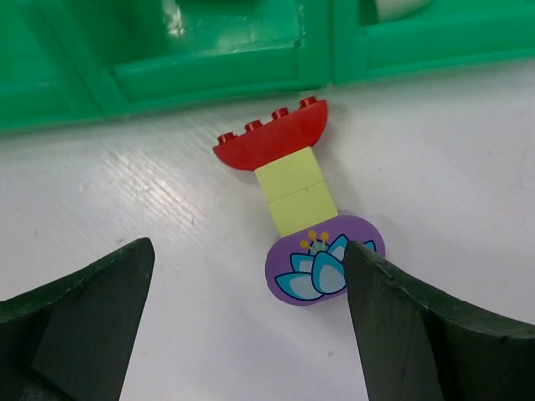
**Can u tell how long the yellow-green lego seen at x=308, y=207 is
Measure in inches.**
approx. 1.2 inches

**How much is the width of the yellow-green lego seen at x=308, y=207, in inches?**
approx. 0.7 inches

